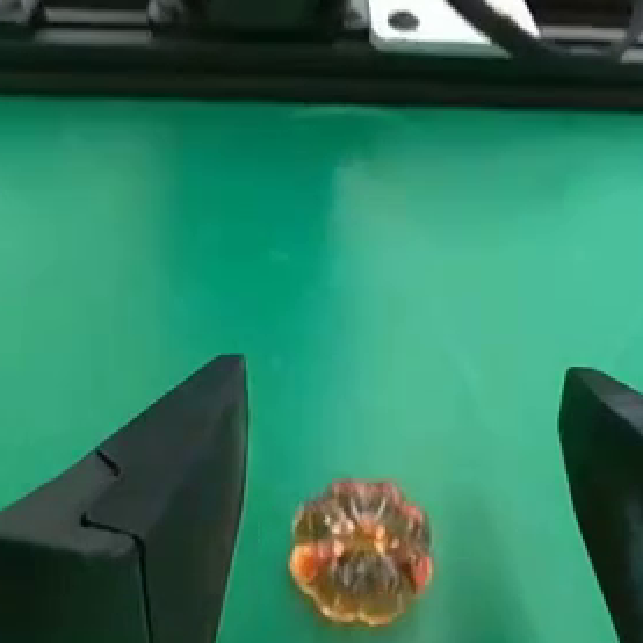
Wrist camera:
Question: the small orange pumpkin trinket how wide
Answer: 0.9 inches

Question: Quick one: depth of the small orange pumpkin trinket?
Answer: 4.7 inches

